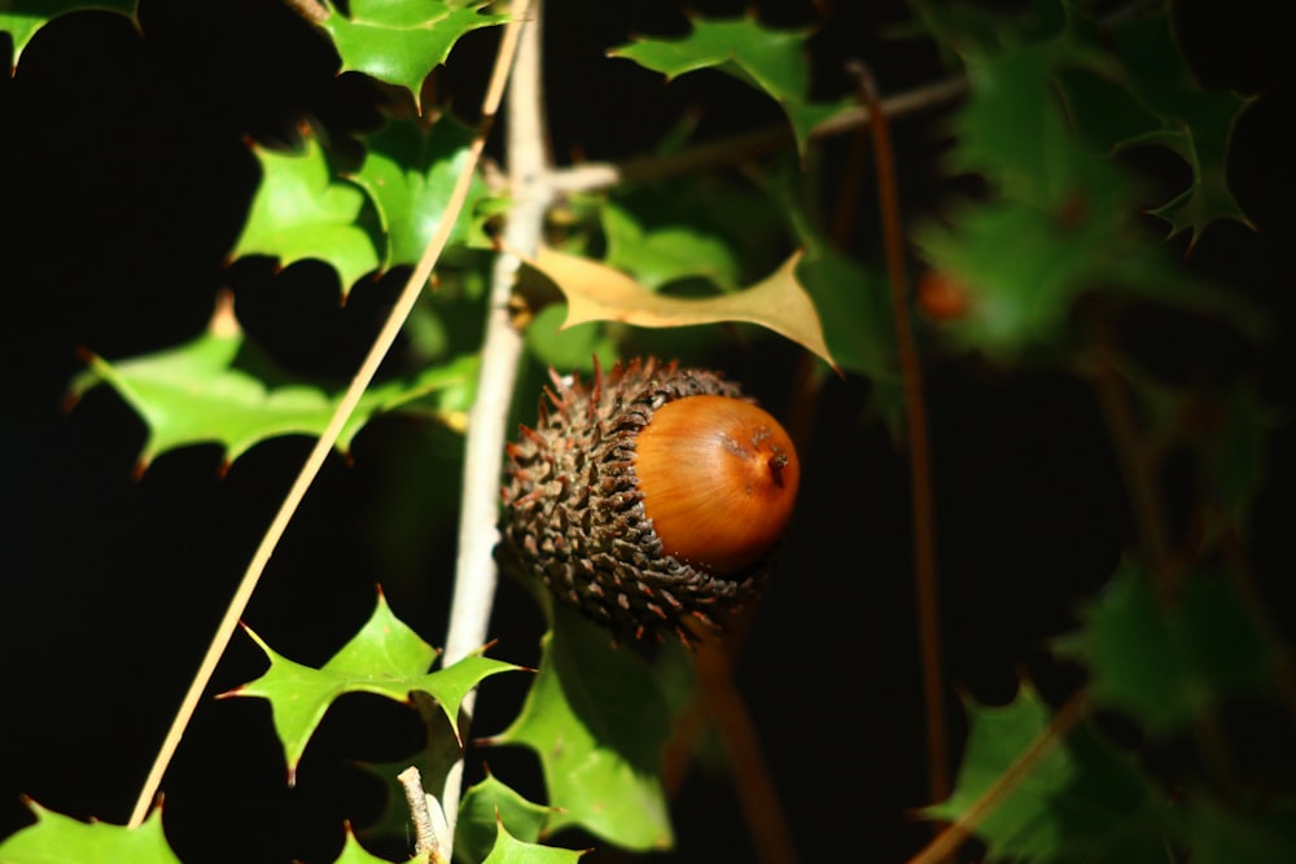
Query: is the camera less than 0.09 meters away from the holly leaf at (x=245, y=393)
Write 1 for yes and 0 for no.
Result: 0
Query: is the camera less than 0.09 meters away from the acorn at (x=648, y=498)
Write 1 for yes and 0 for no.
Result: 0
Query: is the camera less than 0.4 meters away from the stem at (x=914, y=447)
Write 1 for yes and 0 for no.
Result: 1
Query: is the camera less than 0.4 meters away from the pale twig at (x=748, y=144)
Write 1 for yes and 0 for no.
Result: 1
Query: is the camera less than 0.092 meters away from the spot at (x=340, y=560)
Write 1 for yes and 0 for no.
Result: 0
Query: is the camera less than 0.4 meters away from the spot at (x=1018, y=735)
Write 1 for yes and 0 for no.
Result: 1
